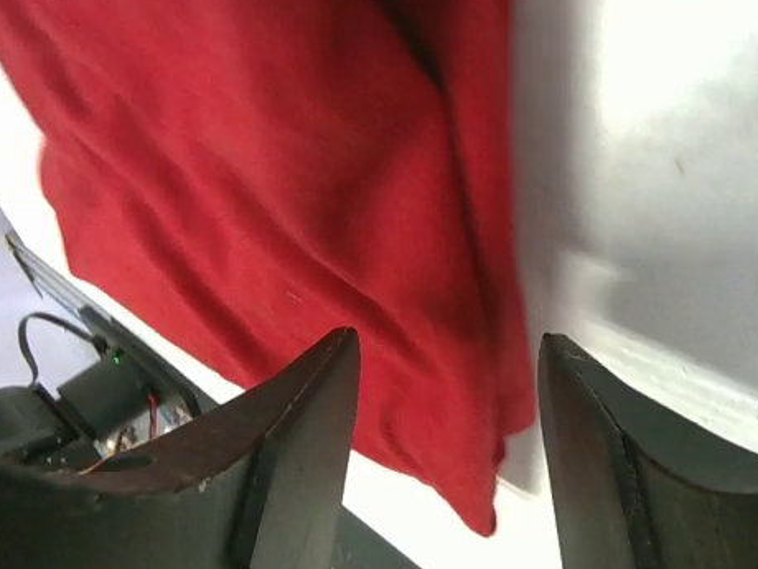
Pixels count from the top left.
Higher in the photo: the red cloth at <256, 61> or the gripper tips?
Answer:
the red cloth at <256, 61>
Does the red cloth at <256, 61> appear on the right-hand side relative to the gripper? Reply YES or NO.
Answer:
NO
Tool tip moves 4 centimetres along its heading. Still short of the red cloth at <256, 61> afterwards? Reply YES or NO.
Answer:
NO
